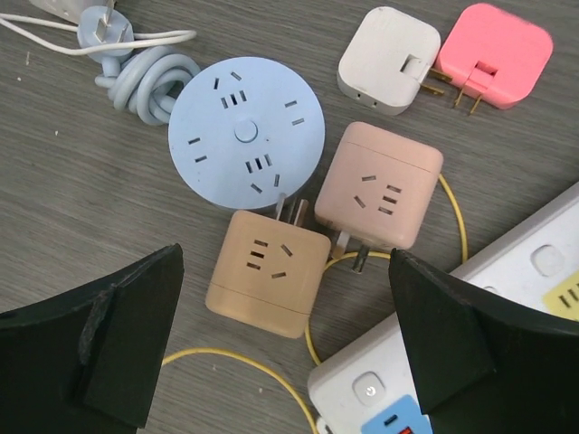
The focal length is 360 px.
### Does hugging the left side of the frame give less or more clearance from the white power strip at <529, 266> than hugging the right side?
More

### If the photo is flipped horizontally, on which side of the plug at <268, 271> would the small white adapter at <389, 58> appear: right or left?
Left

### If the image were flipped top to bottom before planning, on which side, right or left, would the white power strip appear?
Right

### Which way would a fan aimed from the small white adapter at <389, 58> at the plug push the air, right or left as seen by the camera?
Left

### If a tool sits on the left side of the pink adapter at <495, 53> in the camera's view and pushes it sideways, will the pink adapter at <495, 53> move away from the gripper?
Yes

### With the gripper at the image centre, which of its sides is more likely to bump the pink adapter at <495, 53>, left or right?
Right

